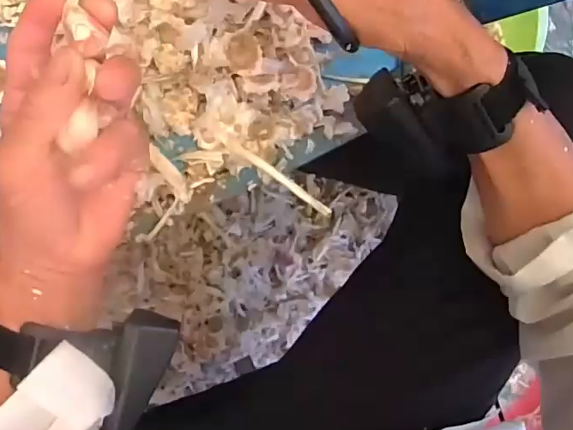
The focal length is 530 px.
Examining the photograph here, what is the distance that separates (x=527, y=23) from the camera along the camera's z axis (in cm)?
75.7

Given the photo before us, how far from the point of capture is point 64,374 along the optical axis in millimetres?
223

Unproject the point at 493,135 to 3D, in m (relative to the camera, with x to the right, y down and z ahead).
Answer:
(0.110, -0.035, 0.256)

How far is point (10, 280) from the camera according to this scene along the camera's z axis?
0.23 meters

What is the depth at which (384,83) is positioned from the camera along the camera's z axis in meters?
0.29

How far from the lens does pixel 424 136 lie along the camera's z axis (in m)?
0.29

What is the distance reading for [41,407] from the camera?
0.22m

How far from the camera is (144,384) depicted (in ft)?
0.89

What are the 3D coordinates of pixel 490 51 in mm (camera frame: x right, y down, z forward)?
(105, -71, 237)

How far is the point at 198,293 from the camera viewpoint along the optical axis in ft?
1.84

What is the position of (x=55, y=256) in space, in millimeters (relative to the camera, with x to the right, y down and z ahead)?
(-105, 21, 226)

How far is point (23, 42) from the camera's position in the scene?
8.06 inches
